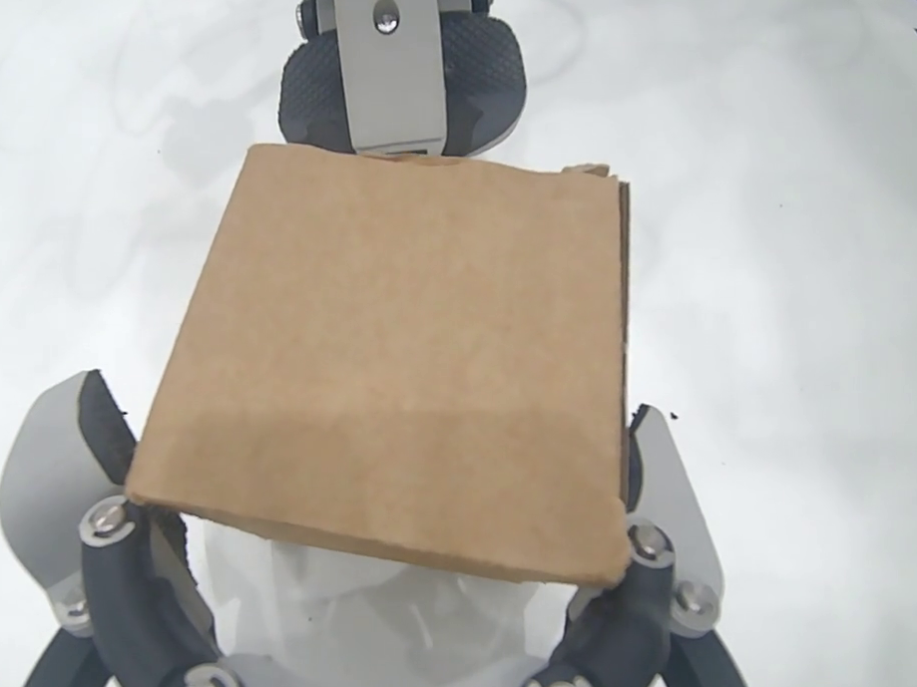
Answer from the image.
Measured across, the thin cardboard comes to 8.0 cm.
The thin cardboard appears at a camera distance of 8.1 cm.
